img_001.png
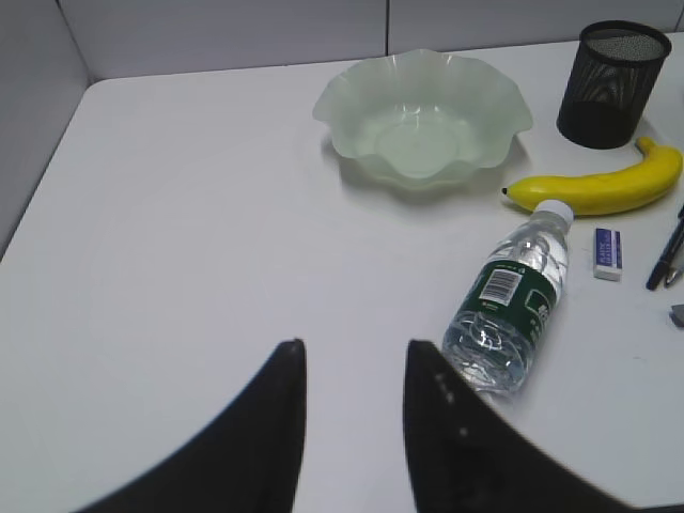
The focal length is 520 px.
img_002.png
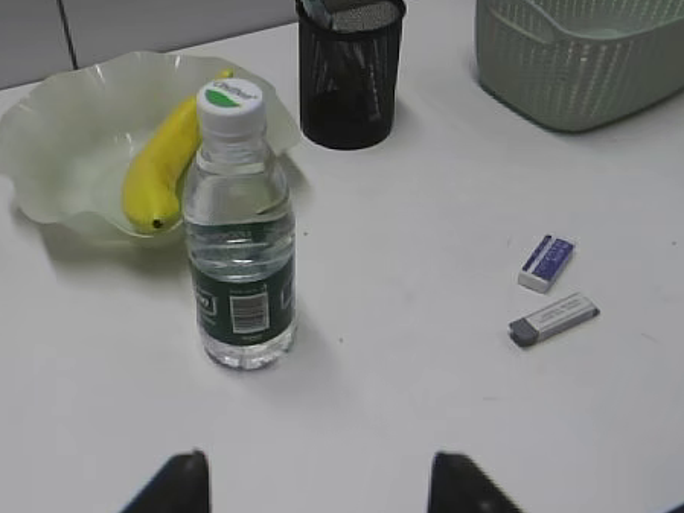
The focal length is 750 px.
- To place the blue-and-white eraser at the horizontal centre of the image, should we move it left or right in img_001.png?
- left
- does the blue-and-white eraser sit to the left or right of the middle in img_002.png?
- right
